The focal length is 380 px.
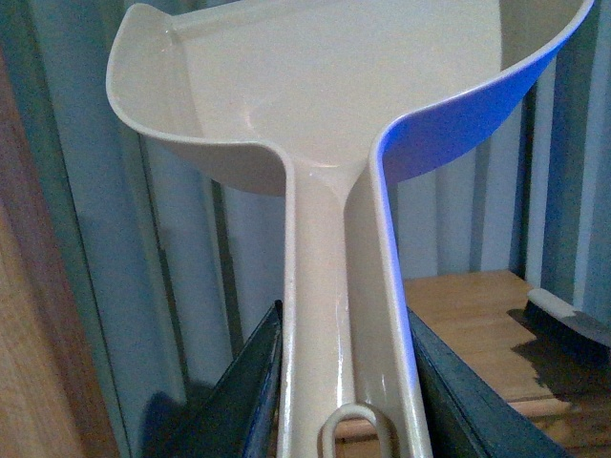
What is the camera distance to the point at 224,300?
0.801 meters

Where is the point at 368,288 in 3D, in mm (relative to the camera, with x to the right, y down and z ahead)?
(15, 13, 91)

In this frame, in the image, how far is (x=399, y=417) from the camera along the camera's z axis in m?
0.071

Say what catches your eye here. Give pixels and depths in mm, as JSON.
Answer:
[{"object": "cream dustpan", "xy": [334, 95], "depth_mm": 206}]

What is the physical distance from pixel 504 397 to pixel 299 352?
527mm

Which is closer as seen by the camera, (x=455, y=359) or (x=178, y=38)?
(x=455, y=359)

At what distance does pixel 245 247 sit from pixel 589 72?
0.751 meters

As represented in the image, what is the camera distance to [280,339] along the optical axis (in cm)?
8.0

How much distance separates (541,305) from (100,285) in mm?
814

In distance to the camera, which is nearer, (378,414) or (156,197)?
(378,414)

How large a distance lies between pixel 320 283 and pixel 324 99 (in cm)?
13.8

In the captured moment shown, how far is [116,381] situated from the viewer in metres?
0.815

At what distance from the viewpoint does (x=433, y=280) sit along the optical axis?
2.771 feet

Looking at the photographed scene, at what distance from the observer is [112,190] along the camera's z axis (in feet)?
2.428

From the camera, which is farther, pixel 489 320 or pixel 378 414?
pixel 489 320

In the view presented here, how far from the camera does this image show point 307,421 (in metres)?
0.077

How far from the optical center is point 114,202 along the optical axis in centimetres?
74.5

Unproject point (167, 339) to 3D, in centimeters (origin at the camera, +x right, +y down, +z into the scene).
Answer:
(-30.0, 22.9, 82.6)
